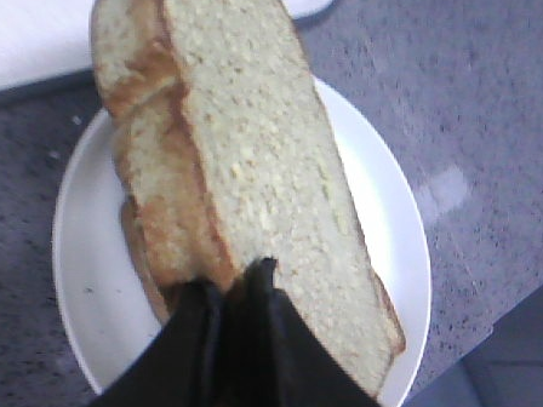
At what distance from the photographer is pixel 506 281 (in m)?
0.362

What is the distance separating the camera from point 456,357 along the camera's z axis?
1.083ft

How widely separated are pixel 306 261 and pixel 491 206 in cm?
24.7

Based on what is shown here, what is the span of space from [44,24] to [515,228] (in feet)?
0.958

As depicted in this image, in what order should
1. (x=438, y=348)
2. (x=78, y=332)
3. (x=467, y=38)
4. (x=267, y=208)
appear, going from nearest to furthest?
1. (x=267, y=208)
2. (x=78, y=332)
3. (x=438, y=348)
4. (x=467, y=38)

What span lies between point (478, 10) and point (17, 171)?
0.315 metres

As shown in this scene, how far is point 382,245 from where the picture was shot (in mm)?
309

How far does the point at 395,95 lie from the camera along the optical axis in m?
0.350

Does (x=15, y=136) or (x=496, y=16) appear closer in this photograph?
(x=15, y=136)

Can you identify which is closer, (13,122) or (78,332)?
(78,332)

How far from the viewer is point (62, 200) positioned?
0.723 ft

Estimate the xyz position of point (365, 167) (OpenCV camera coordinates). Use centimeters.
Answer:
(4.8, -1.8, 30.9)

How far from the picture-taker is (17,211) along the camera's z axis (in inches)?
9.12

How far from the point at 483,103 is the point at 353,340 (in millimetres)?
261

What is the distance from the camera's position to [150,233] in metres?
0.124

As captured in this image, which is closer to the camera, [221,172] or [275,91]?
[221,172]

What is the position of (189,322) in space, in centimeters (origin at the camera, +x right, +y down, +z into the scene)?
(-1.4, 2.0, 10.2)

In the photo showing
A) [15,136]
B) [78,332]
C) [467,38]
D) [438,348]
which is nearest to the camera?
[78,332]

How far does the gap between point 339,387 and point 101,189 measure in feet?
0.592

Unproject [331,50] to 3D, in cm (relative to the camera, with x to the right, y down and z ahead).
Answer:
(3.3, -8.5, 33.2)

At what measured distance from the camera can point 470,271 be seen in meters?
0.349

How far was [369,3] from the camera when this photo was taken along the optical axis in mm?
353

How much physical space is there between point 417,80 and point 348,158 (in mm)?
87
